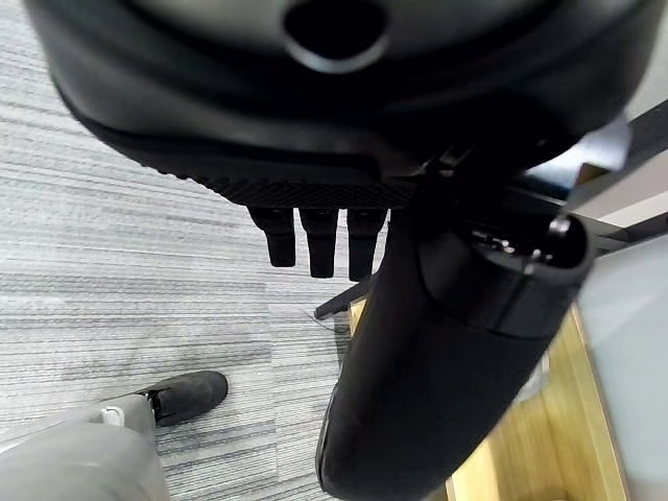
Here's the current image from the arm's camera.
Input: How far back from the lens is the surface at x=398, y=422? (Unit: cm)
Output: roughly 6.9 centimetres
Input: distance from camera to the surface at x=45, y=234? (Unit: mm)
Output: roughly 500 millimetres
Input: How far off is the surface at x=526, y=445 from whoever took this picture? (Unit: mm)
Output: roughly 441 millimetres
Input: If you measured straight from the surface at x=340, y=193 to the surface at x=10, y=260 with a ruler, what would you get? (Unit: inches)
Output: roughly 25.5 inches
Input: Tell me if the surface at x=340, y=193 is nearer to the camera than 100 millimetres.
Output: yes
